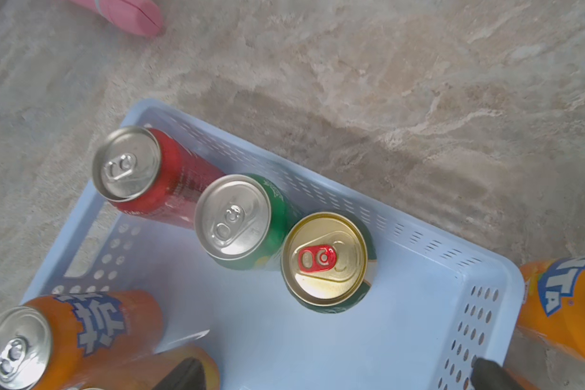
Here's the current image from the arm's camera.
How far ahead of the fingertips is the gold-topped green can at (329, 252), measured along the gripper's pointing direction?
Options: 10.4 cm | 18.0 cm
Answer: 10.4 cm
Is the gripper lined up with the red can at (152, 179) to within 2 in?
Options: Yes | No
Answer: No
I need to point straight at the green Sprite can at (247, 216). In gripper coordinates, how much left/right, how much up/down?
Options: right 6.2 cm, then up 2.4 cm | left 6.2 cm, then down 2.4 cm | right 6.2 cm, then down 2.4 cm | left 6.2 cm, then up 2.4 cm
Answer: left 6.2 cm, then down 2.4 cm
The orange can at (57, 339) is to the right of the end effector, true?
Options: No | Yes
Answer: No
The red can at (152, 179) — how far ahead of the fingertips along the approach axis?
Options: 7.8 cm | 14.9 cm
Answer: 14.9 cm
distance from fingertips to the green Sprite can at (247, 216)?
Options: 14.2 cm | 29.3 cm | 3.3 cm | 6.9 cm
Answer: 14.2 cm
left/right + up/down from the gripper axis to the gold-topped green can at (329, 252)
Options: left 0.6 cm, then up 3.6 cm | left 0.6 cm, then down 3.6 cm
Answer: left 0.6 cm, then down 3.6 cm
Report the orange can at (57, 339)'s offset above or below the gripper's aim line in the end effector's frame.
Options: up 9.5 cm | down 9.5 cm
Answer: down 9.5 cm
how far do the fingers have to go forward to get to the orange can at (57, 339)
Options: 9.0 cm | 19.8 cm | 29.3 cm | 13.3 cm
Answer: 9.0 cm
